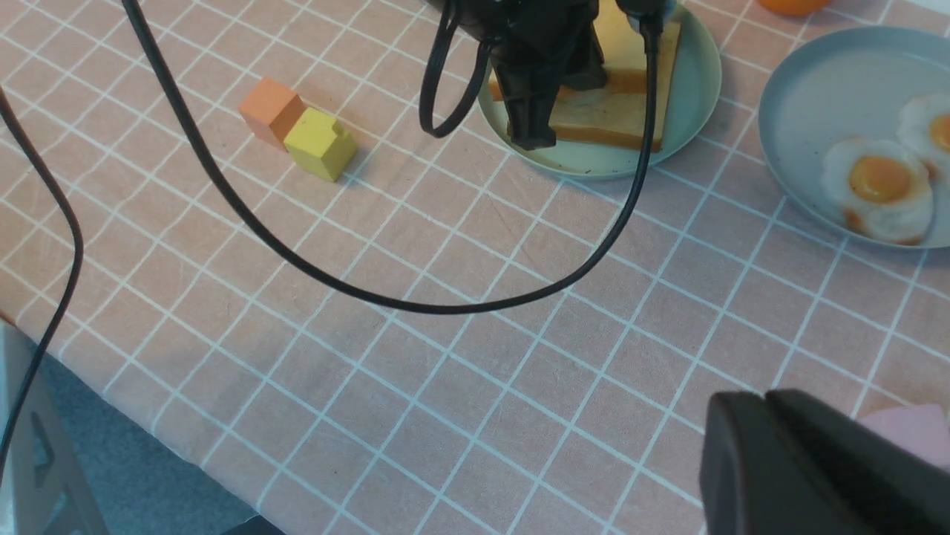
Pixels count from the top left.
1. Suppose a hand passes sideways just in front of the lens, blocking the orange block @ x=272, y=108 earlier than the pink block @ x=911, y=426. From which side, right or left, did it enter?
Left
2. Putting the yellow block @ x=318, y=142 and the pink block @ x=911, y=426 in a lunchbox without changing their sideways order in the image, on which side does the pink block @ x=911, y=426 end up: right or left?
Right
3. Where should a highlight box go to cover the yellow block @ x=318, y=142, left or right?
Left
4. Calling sorted(objects, key=lambda o: o.y) on pixel coordinates with y pointing down, which is last, the orange block @ x=272, y=108 or the pink block @ x=911, y=426?
The pink block
5. Suppose two grippers wait at opposite side edges of the image. Which one, left or right, has the longer reach to the orange block @ x=272, y=108?
Right
